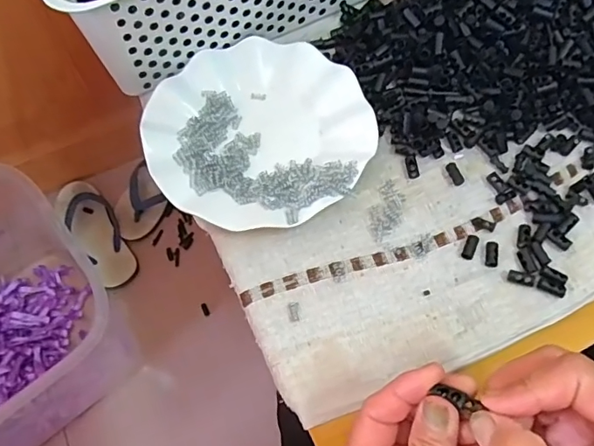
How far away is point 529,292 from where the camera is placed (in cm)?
36.5

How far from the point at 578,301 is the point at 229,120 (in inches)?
12.14

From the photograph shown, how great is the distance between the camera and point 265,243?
0.387 m

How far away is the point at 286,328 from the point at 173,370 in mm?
593

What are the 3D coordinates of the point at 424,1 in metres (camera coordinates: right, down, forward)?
(0.110, -0.191, 0.432)

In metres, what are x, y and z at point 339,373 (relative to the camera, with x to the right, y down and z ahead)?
(0.029, 0.104, 0.345)

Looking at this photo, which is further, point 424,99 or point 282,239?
point 424,99

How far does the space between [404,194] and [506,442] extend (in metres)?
0.216

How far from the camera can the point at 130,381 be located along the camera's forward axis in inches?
33.01

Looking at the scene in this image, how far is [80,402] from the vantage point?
78.4cm

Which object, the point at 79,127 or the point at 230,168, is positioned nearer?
the point at 230,168

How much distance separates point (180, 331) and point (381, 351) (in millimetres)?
621

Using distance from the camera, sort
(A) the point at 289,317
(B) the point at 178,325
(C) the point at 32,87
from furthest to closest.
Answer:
1. (B) the point at 178,325
2. (C) the point at 32,87
3. (A) the point at 289,317

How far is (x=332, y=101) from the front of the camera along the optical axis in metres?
0.431

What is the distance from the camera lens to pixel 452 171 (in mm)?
407

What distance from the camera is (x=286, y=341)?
35.5 cm

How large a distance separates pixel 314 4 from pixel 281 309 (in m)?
0.285

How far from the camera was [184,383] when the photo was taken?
34.78 inches

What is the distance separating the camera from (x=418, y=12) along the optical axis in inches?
16.76

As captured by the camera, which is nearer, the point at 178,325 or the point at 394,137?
the point at 394,137

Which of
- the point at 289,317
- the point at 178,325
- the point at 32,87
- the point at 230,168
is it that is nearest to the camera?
the point at 289,317

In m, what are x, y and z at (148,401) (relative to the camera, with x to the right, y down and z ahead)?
(-0.251, 0.302, 0.847)

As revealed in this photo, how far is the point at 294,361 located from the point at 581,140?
0.298 meters
